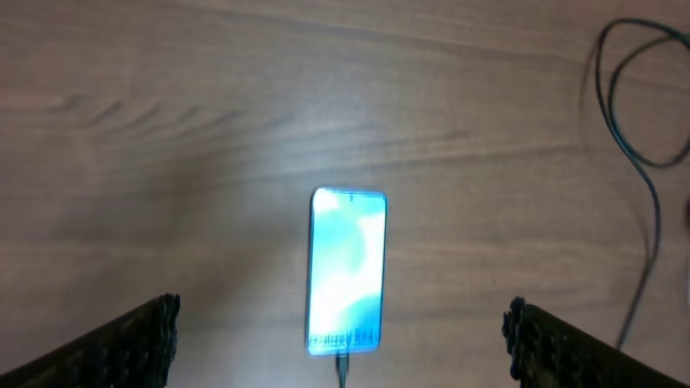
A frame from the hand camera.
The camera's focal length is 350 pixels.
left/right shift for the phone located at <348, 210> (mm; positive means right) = 3
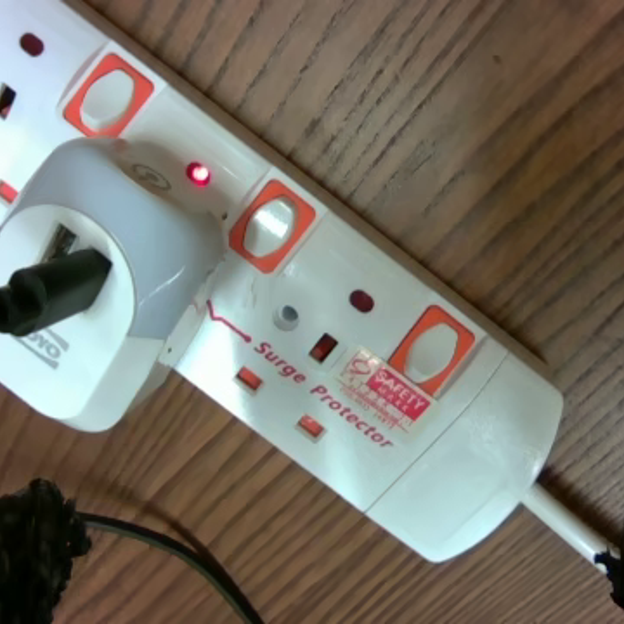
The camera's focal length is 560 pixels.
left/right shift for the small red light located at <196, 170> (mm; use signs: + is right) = -41
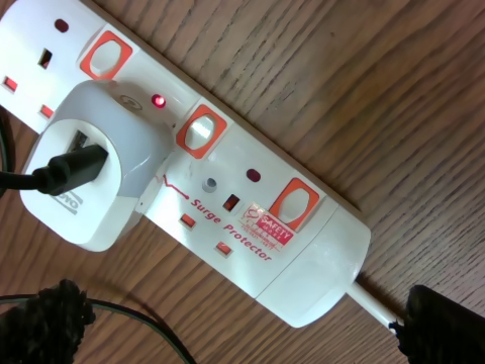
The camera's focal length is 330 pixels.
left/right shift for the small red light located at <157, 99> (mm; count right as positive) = -41
